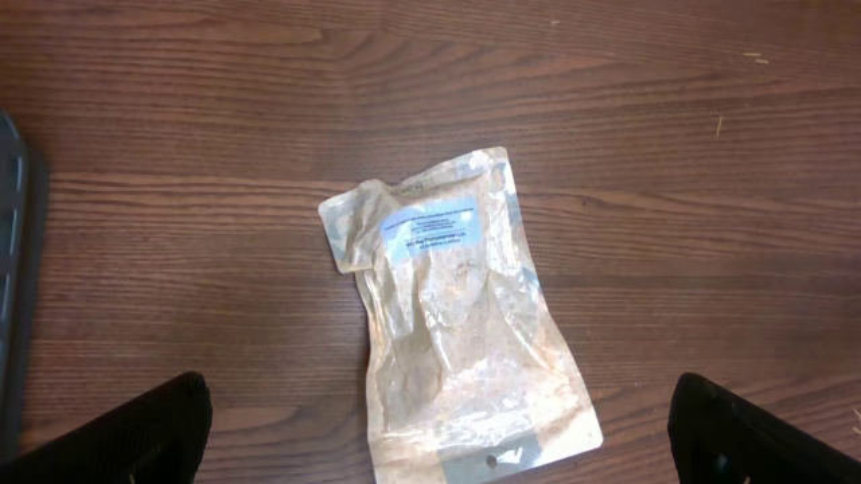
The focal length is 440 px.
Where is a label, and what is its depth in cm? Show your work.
Pixel: (432, 226)
Edge pixels: (425, 203), (436, 248)
Span in the image = √((436 - 425)² + (248 - 203)²) = 46 px
Physical span ≈ 3.3 cm
Distance from the camera = focal length × physical span / span in the image = 440 × 3.3 / 46 = 31.6 cm
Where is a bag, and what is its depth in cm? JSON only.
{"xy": [482, 412], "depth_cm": 29.7}
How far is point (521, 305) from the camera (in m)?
0.32
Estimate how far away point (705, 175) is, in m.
0.39
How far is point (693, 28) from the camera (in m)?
0.41
